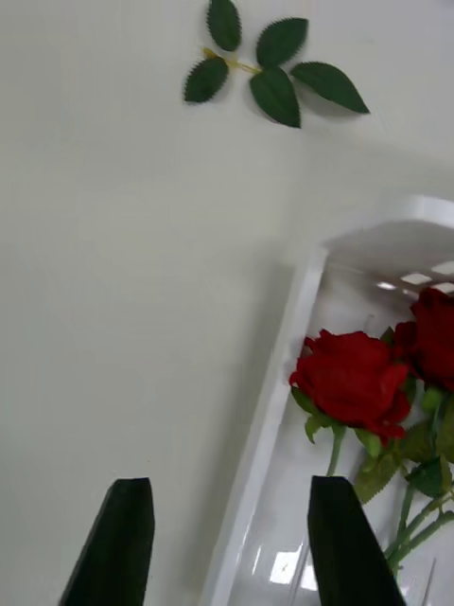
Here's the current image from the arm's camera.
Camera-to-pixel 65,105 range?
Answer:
30.9 centimetres.
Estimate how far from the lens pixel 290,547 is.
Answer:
29.8 centimetres.
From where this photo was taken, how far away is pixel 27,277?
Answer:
30.4 centimetres.
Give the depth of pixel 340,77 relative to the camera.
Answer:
31.6 centimetres.
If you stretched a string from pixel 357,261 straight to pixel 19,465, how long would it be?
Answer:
31.6 centimetres.
